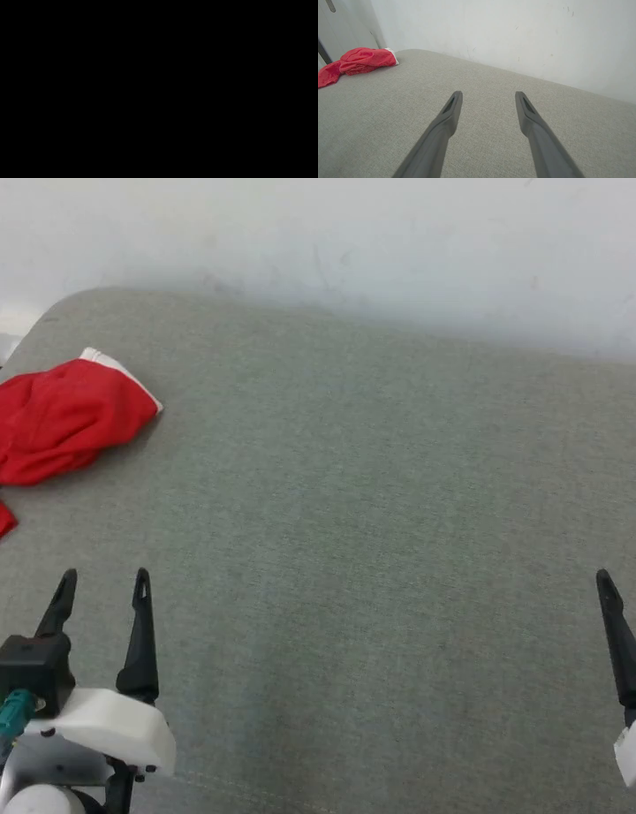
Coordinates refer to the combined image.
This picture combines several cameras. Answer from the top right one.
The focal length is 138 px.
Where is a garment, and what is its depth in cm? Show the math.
Pixel: (354, 62)
Opposite edges: (347, 51), (354, 74)
Size in the image = √((354 − 347)² + (74 − 51)²) = 24 px
Physical size ≈ 7.2 cm
Distance = focal length × physical size ÷ size in the image = 138 × 7.2 ÷ 24 = 41.4 cm
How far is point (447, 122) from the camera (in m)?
0.080
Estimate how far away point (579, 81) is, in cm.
53.5
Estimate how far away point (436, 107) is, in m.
0.294
